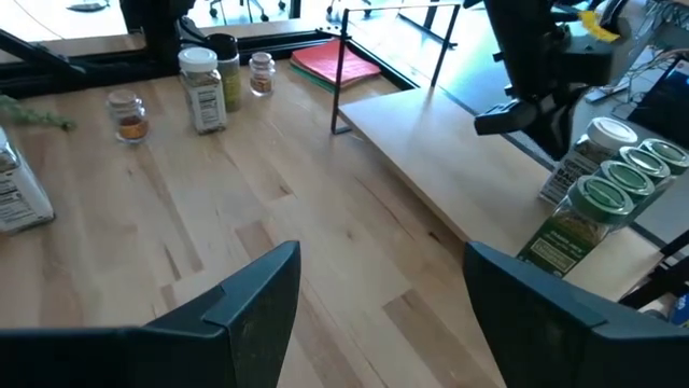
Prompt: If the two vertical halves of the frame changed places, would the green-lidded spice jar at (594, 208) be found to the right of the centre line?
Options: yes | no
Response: no

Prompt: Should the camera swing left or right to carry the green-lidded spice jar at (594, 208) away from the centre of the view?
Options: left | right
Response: left

